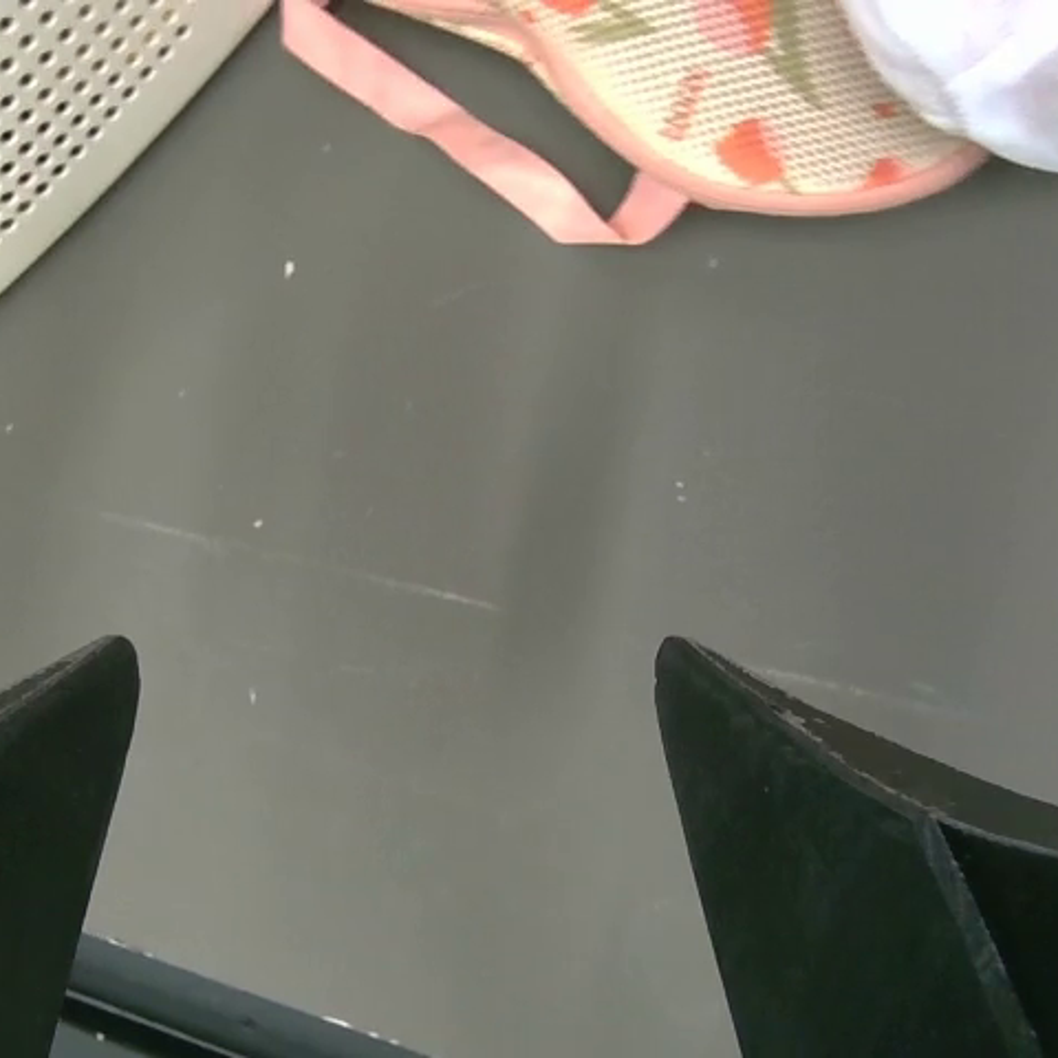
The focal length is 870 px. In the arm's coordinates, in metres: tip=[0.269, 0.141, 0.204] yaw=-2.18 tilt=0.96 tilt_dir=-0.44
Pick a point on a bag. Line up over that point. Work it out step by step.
Bag: pixel (741, 104)
Spot straight below the gripper: (517, 620)
Error right in the image: about 0.079 m
Error up in the image: about 0.167 m
Image right, in the arm's axes = (cos(yaw), sin(yaw)) = (cos(-2.18), sin(-2.18)) = (-0.572, -0.820)
Image up, in the arm's axes = (-sin(yaw), cos(yaw)) = (0.820, -0.572)
Move = error right * image right + error up * image up = 0.079 * (-0.572, -0.820) + 0.167 * (0.820, -0.572) = (0.092, -0.160) m
Goal = tip + move = (0.269, 0.141) + (0.092, -0.160) = (0.361, -0.019) m
Length of the move = sqrt(0.092^2 + (-0.160)^2) = 0.185 m
Already lined up (within 0.02 m)? 0.185 >= 0.02, so no
